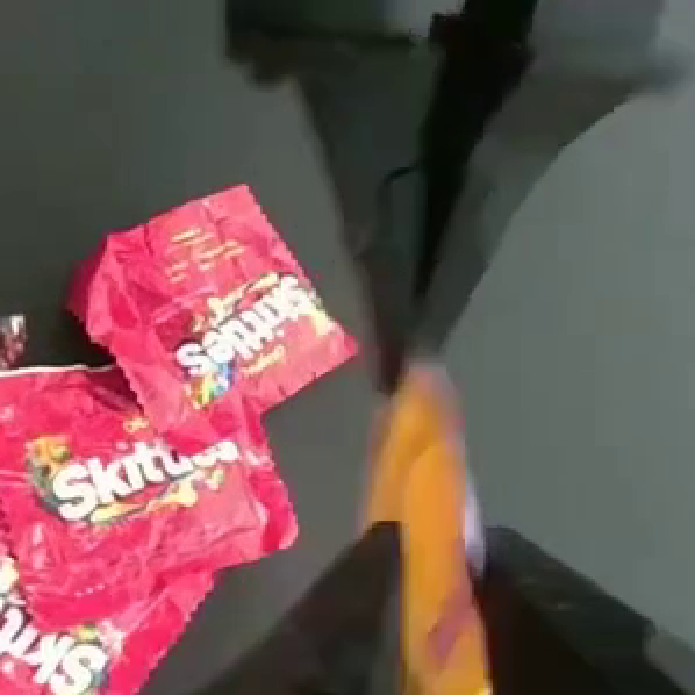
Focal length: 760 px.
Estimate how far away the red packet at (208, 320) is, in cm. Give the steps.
Real size ≈ 7.0 cm
Edge pixels: (144, 226), (269, 408)
Apparent size = √((269 − 144)² + (408 − 226)²) = 221 px
Depth = focal length × real size ÷ apparent size = 760 × 7.0 ÷ 221 = 24.1 cm
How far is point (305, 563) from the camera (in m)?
0.246
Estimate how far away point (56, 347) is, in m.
0.224
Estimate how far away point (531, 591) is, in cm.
8.1
